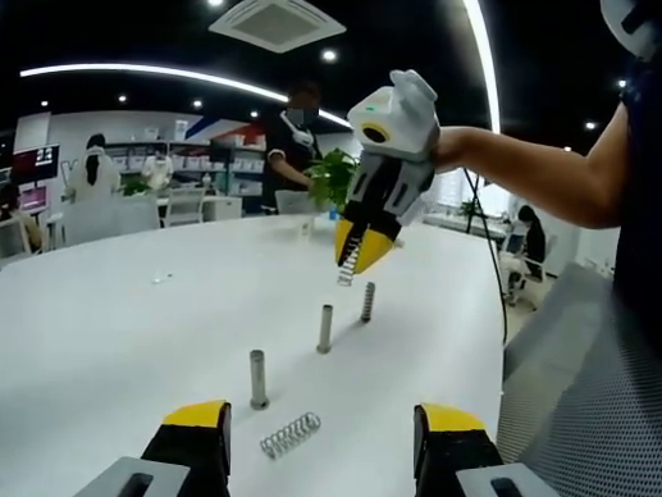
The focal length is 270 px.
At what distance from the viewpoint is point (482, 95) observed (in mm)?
3118

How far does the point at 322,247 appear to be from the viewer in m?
0.83

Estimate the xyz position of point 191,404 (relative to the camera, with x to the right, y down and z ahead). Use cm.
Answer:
(-12.6, 13.5, 18.9)

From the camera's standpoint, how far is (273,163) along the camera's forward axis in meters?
1.54

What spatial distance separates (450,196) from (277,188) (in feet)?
11.91

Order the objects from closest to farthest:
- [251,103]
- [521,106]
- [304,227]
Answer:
[304,227], [521,106], [251,103]

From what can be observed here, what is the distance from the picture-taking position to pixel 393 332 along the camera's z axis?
0.36 m

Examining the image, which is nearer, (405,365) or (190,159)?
(405,365)

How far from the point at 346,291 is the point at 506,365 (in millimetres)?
311

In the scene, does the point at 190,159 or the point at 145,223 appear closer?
the point at 145,223

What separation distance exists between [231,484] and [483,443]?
0.16 metres

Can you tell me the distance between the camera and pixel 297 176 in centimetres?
152.0

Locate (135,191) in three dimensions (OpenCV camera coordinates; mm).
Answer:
(-2478, -807, 2747)

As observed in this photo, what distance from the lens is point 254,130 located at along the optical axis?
199.31 inches

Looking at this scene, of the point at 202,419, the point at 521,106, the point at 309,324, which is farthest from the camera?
the point at 521,106

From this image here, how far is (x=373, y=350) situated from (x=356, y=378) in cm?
6.2

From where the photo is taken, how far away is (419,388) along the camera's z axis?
24.5 cm

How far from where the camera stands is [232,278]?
51.2 cm

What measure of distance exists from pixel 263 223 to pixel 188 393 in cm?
107.5

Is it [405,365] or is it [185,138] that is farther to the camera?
[185,138]

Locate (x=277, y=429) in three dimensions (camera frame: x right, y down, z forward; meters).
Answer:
(-0.044, 0.145, 0.180)

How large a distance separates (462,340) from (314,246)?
22.26 inches

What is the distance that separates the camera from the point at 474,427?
2.78 inches
